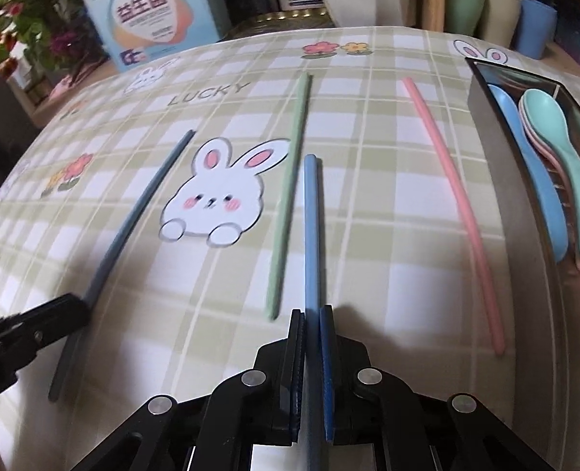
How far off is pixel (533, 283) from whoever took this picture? It's about 8.8cm away.
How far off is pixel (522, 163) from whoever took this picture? It's about 10.6cm away.
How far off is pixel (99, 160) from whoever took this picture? It's about 25.2cm away.
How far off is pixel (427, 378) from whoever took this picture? It's about 10.2cm away.
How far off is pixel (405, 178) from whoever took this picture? It's about 16.2cm away.
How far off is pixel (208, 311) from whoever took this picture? It's about 13.9cm away.
